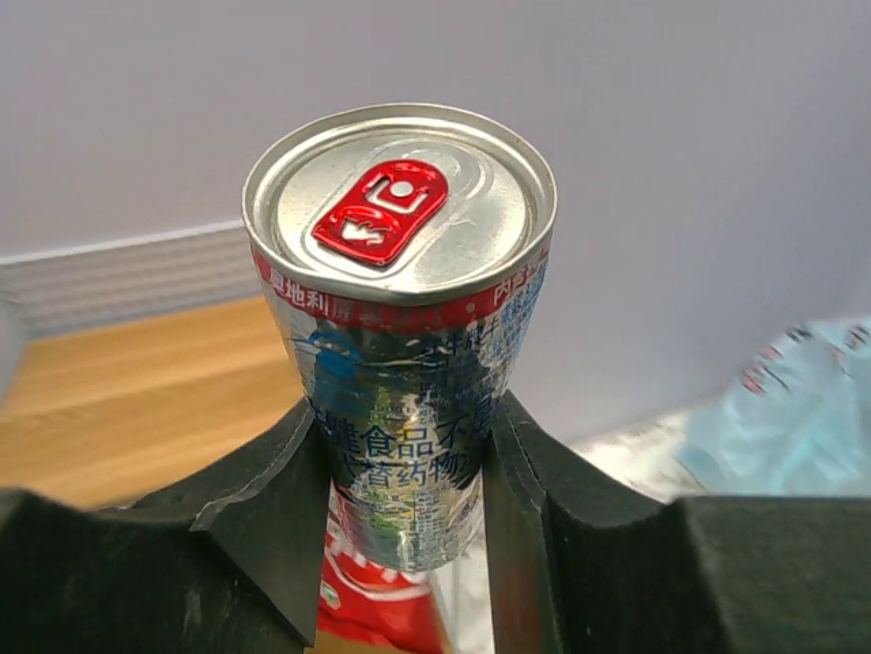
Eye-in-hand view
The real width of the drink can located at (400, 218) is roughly 4.2 centimeters.
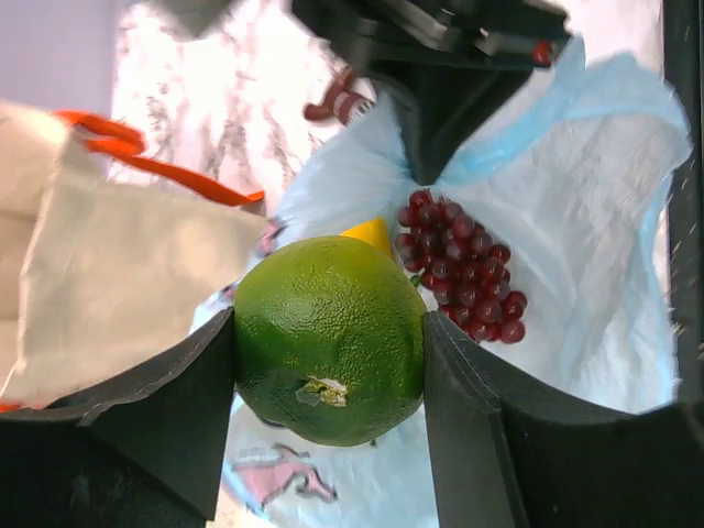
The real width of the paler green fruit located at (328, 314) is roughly 5.6 centimeters.
